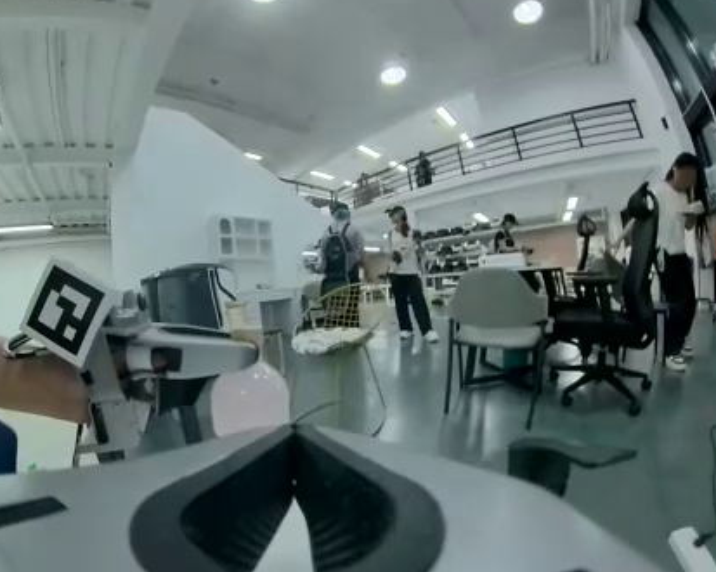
1. distance camera the spot at pixel [130, 85]
[A] 0.4 m [B] 0.7 m [C] 1.2 m
C
2. Is the spot at pixel [169, 123] more than 1 m from where the picture was taken?
[A] No [B] Yes
B
3. Report the depth value at the spot at pixel [205, 80].
[A] 8.0 m [B] 4.1 m
B
4. What distance separates the spot at pixel [80, 115] from the camera?
[A] 0.8 m [B] 1.3 m [C] 0.5 m [D] 2.1 m
B
